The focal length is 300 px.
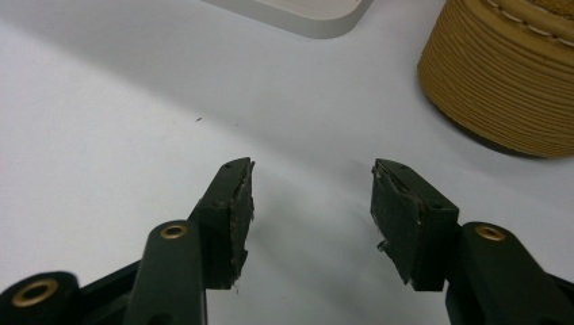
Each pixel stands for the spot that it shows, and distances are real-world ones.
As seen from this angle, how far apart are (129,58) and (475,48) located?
16.6 cm

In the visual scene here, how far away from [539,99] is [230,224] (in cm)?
11.1

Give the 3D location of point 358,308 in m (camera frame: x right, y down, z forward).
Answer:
(0.024, 0.049, 0.099)

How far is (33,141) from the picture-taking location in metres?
0.136

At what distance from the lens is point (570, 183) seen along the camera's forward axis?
0.389ft

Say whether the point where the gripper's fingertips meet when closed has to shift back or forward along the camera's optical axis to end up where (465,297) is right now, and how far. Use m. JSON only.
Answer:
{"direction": "back", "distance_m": 0.052}

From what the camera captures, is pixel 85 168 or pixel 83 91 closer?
pixel 85 168

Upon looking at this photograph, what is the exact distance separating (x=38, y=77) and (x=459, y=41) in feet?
0.671

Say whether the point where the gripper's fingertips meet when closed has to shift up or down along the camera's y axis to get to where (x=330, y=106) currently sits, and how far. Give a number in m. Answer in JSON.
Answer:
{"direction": "up", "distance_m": 0.033}

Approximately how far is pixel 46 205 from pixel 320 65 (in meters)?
0.139

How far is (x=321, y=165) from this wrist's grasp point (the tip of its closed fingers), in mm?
16

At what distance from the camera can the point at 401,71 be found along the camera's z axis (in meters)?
0.151

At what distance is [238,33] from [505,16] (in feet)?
0.414

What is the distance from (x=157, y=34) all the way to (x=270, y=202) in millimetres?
125

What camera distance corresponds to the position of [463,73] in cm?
11.4

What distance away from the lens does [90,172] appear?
0.418 feet

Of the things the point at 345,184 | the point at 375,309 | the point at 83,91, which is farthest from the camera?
the point at 83,91

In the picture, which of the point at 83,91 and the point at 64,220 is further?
the point at 83,91

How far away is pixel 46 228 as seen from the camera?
116mm

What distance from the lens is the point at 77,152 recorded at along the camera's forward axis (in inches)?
5.22

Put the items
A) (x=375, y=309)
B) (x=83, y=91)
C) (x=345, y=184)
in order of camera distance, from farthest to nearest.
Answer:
(x=83, y=91), (x=345, y=184), (x=375, y=309)

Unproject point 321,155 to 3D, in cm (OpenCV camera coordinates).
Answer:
(1.5, -0.3, 12.8)

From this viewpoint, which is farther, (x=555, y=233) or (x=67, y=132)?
(x=67, y=132)

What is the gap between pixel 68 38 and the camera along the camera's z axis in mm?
172

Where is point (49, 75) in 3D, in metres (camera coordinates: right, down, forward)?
(-0.128, -0.047, 0.158)

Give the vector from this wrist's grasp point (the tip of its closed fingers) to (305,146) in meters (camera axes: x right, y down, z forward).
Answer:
(-0.001, -0.013, 0.018)

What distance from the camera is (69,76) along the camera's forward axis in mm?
156
